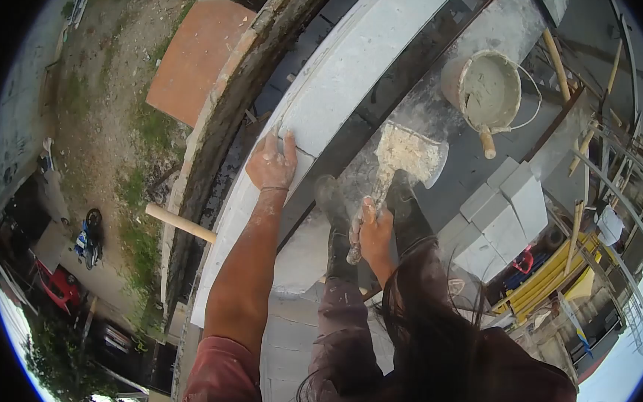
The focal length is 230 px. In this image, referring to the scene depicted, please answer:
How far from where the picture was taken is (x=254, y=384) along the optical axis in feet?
0.63

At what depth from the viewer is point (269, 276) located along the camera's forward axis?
0.35 meters

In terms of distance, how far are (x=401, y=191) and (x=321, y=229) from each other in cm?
42.1

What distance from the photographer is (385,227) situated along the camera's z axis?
42.0 cm

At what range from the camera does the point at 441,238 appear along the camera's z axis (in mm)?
1094

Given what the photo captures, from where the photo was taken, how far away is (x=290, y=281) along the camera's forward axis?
48.88 inches

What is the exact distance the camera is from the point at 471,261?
1000mm

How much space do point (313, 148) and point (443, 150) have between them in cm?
25.6

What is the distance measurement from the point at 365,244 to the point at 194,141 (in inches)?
68.36

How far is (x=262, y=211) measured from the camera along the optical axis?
41.0 cm

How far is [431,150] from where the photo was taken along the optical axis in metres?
0.33

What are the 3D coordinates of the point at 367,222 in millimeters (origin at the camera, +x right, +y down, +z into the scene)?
(84, 40, 415)

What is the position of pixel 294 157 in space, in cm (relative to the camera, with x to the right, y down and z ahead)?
(-5.4, -8.6, 44.6)

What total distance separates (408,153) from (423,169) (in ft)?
0.12

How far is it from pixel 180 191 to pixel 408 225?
205.8 centimetres

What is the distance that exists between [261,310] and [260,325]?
2.5 cm

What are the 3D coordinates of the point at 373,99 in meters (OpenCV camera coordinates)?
(0.595, -1.191, 2.450)

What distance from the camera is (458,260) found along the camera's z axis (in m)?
0.98
